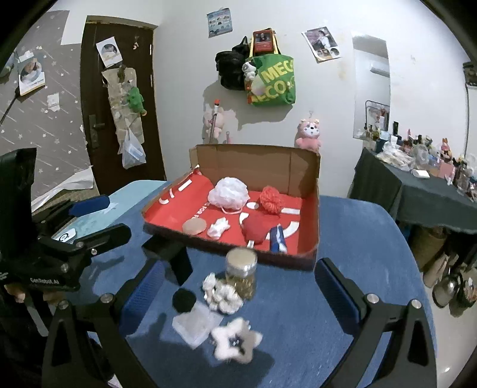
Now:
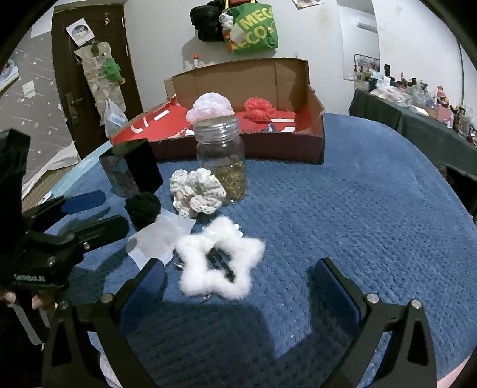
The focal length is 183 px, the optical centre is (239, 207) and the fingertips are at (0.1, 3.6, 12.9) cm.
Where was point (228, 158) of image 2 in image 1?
[246, 278]
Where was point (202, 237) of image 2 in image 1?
[227, 329]
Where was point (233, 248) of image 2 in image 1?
[244, 336]
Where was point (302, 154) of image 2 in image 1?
[298, 266]
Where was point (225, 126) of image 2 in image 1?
[248, 269]
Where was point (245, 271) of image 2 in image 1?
[250, 350]
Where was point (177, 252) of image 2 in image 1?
[212, 336]
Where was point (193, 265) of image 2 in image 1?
[221, 344]
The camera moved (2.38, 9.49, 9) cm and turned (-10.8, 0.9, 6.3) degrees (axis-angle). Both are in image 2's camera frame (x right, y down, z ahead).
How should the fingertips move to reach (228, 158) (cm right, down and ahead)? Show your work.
Match in image 1: (246, 278)
Lens distortion: too large to triangulate
Depth ≈ 15.0 cm
Right of the camera = (x - centre x) · depth / focal length = (228 - 239) · 15.0 / 183 = -0.9 cm
Down from the camera = (y - centre y) · depth / focal length = (158 - 207) · 15.0 / 183 = -4.0 cm
Offset = (right, down, depth) - fingertips = (-0.9, -4.0, 15.0) - (0.1, 3.6, 12.9) = (-1.0, -7.6, 2.1) cm
Would the fingertips close on that exact spot? no
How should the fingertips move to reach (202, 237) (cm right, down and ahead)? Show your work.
Match in image 1: (227, 329)
Lens distortion: too large to triangulate
Depth ≈ 12.8 cm
Right of the camera = (x - centre x) · depth / focal length = (202 - 239) · 12.8 / 183 = -2.6 cm
Down from the camera = (y - centre y) · depth / focal length = (237 - 207) · 12.8 / 183 = 2.1 cm
Offset = (right, down, depth) - fingertips = (-2.6, 2.1, 12.8) - (0.1, 3.6, 12.9) = (-2.7, -1.5, -0.1) cm
Would the fingertips close on that exact spot? maybe
